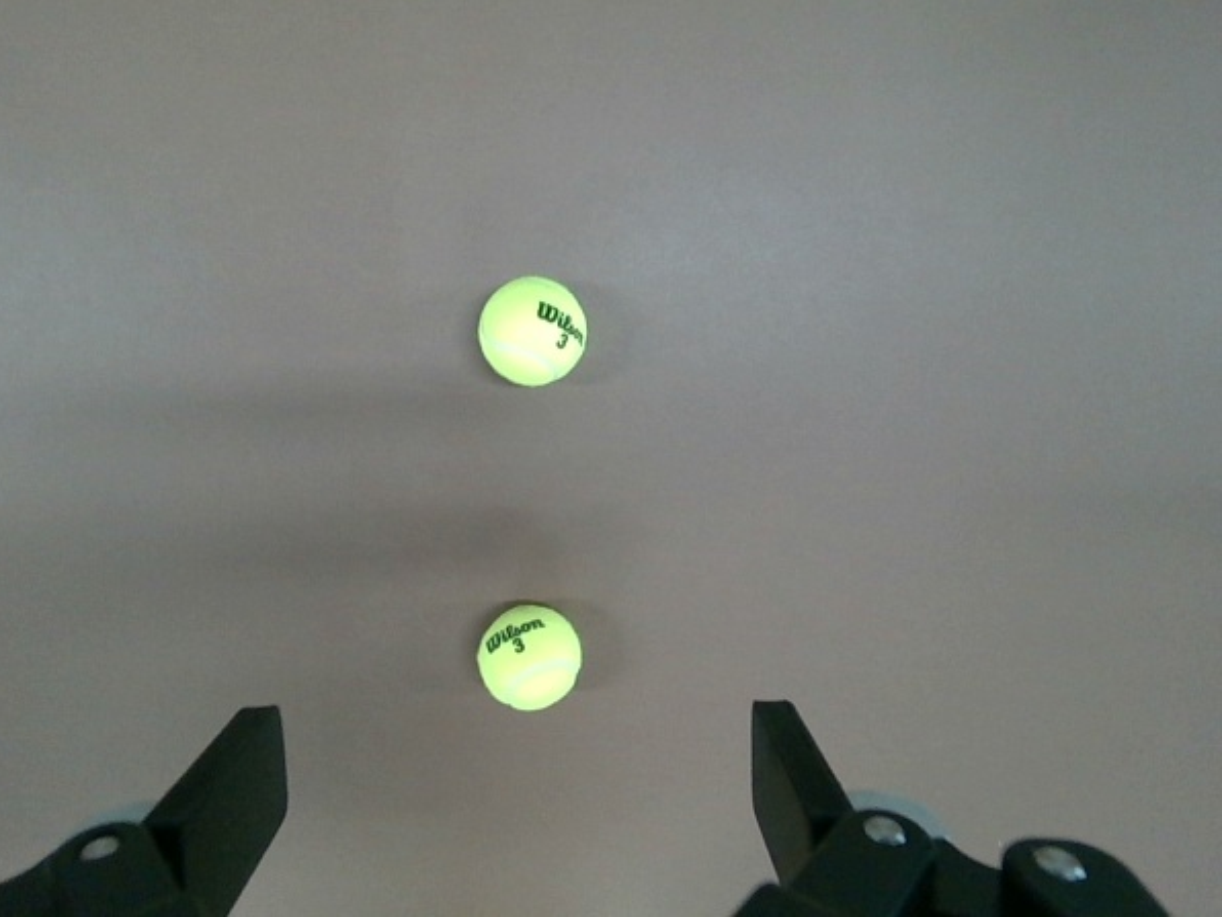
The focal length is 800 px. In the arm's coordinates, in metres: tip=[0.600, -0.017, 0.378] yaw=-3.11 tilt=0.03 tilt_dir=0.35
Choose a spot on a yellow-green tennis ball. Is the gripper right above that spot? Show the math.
Yellow-green tennis ball: at (532, 323)
Going straight down, the gripper lands at: (564, 445)
Error right in the picture ≈ -0.015 m
Error up in the picture ≈ 0.083 m
Picture right, in the arm's axes = (cos(yaw), sin(yaw)) = (cos(-3.11), sin(-3.11)) = (-1.000, -0.032)
Picture up, in the arm's axes = (-sin(yaw), cos(yaw)) = (0.032, -1.000)
Move = error right × picture right + error up × picture up = -0.015 × (-1.000, -0.032) + 0.083 × (0.032, -1.000) = (0.018, -0.083) m
Target = tip + move = (0.600, -0.017) + (0.018, -0.083) = (0.618, -0.100) m
Distance to move = √(0.018² + (-0.083)²) = 0.085 m
Lined up (within 0.02 m)? 0.085 ≥ 0.02, so no
